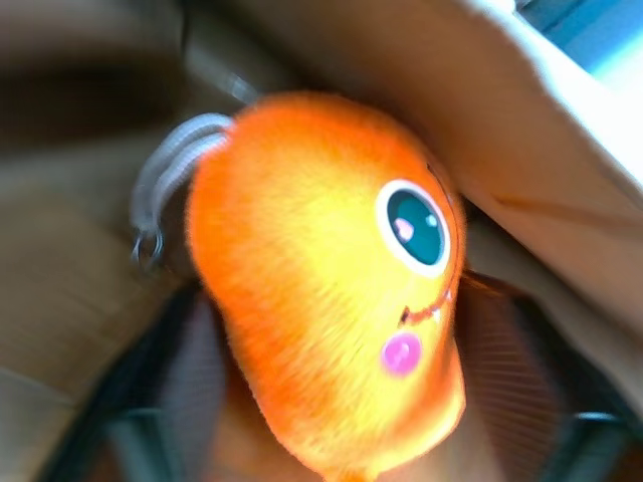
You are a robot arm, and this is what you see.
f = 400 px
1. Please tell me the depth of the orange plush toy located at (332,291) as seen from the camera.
0.07 m
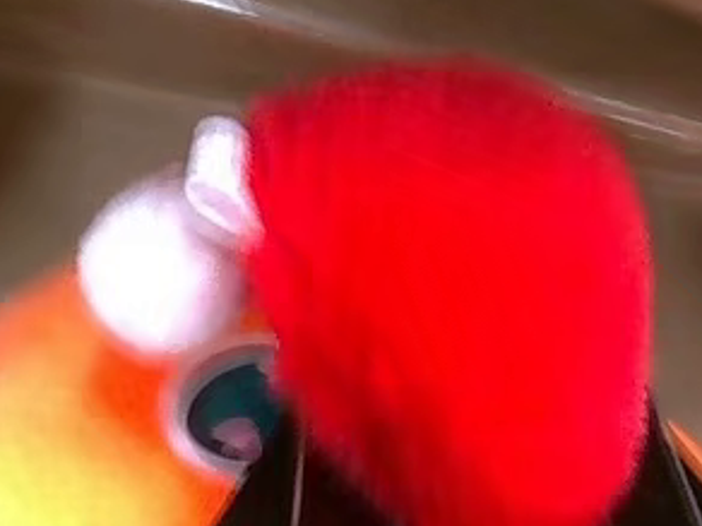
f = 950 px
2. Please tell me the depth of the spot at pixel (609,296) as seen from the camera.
0.07 m
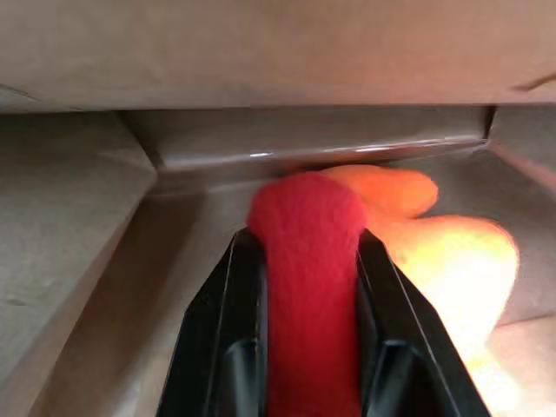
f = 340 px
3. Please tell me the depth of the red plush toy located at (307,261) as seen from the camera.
0.07 m
